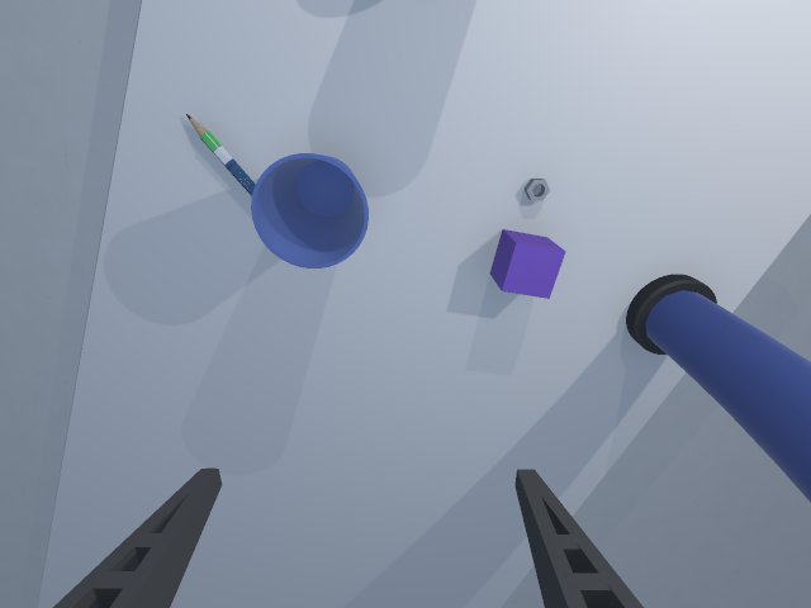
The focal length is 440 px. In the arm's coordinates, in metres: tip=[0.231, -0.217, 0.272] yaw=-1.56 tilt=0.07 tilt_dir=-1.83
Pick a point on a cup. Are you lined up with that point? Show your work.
Cup: pixel (309, 210)
Where the gripper would land: (373, 204)
Error right in the picture ≈ -0.061 m
Error up in the picture ≈ -0.005 m
Picture right, in the arm's axes = (cos(yaw), sin(yaw)) = (cos(-1.56), sin(-1.56)) = (0.011, -1.000)
Picture up, in the arm's axes = (-sin(yaw), cos(yaw)) = (1.000, 0.011)
Move = error right * picture right + error up * picture up = -0.061 * (0.011, -1.000) + (-0.005) * (1.000, 0.011) = (-0.006, 0.061) m
New position = tip + move = (0.231, -0.217) + (-0.006, 0.061) = (0.225, -0.156) m
Distance to move = sqrt((-0.006)^2 + 0.061^2) = 0.061 m
Lined up (within 0.02 m)? 0.061 >= 0.02, so no
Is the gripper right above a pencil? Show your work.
Pencil: pixel (223, 156)
Where the gripper would land: (373, 204)
Error right in the picture ≈ -0.131 m
Error up in the picture ≈ 0.044 m
Picture right, in the arm's axes = (cos(yaw), sin(yaw)) = (cos(-1.56), sin(-1.56)) = (0.011, -1.000)
Picture up, in the arm's axes = (-sin(yaw), cos(yaw)) = (1.000, 0.011)
Move = error right * picture right + error up * picture up = -0.131 * (0.011, -1.000) + 0.044 * (1.000, 0.011) = (0.043, 0.131) m
New position = tip + move = (0.231, -0.217) + (0.043, 0.131) = (0.274, -0.086) m
Distance to move = sqrt(0.043^2 + 0.131^2) = 0.138 m
Lined up (within 0.02 m)? 0.138 >= 0.02, so no
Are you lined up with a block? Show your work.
Block: pixel (526, 264)
Where the gripper would land: (373, 204)
Error right in the picture ≈ 0.139 m
Error up in the picture ≈ -0.046 m
Picture right, in the arm's axes = (cos(yaw), sin(yaw)) = (cos(-1.56), sin(-1.56)) = (0.011, -1.000)
Picture up, in the arm's axes = (-sin(yaw), cos(yaw)) = (1.000, 0.011)
Move = error right * picture right + error up * picture up = 0.139 * (0.011, -1.000) + (-0.046) * (1.000, 0.011) = (-0.044, -0.140) m
New position = tip + move = (0.231, -0.217) + (-0.044, -0.140) = (0.187, -0.357) m
Distance to move = sqrt((-0.044)^2 + (-0.140)^2) = 0.147 m
Lined up (within 0.02 m)? 0.147 >= 0.02, so no
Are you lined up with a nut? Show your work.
Nut: pixel (540, 194)
Where the gripper would land: (373, 204)
Error right in the picture ≈ 0.159 m
Error up in the picture ≈ 0.008 m
Picture right, in the arm's axes = (cos(yaw), sin(yaw)) = (cos(-1.56), sin(-1.56)) = (0.011, -1.000)
Picture up, in the arm's axes = (-sin(yaw), cos(yaw)) = (1.000, 0.011)
Move = error right * picture right + error up * picture up = 0.159 * (0.011, -1.000) + 0.008 * (1.000, 0.011) = (0.010, -0.159) m
New position = tip + move = (0.231, -0.217) + (0.010, -0.159) = (0.241, -0.376) m
Distance to move = sqrt(0.010^2 + (-0.159)^2) = 0.159 m
Lined up (within 0.02 m)? 0.159 >= 0.02, so no
